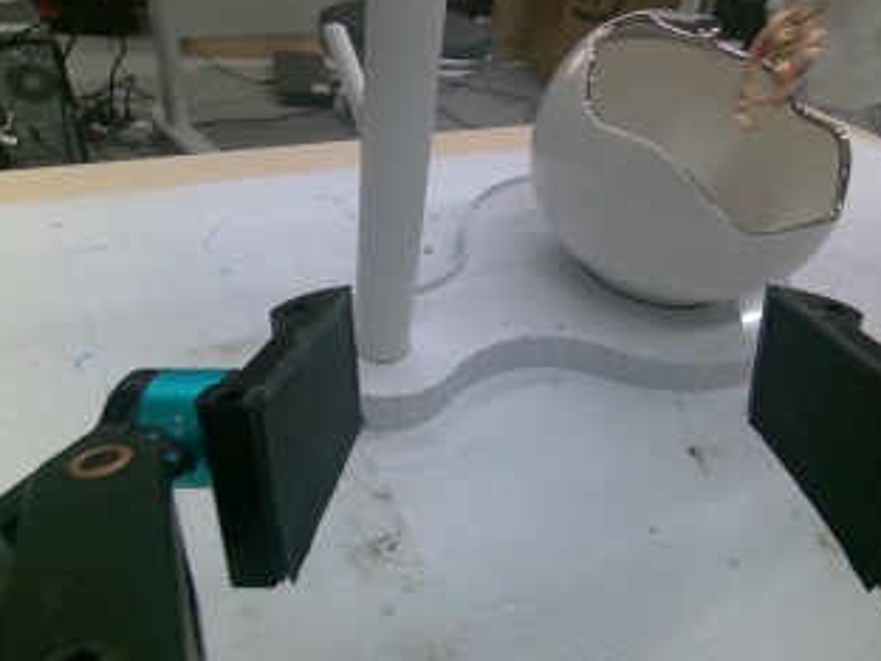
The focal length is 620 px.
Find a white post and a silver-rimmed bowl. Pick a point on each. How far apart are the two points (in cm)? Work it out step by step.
White post: at (399, 165), depth ~ 17.6 cm
Silver-rimmed bowl: at (681, 196), depth ~ 21.7 cm
Gap in the image plane ~ 9.3 cm
Depth gap = 21.7 - 17.6 = 4.1 cm
Straight-line distance = sqrt(gap in the image plane**2 + depth gap**2) = sqrt(9.3**2 + 4.1**2) = 10.2 cm
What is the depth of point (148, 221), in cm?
27.9
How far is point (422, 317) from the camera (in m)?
0.243
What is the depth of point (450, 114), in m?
2.191
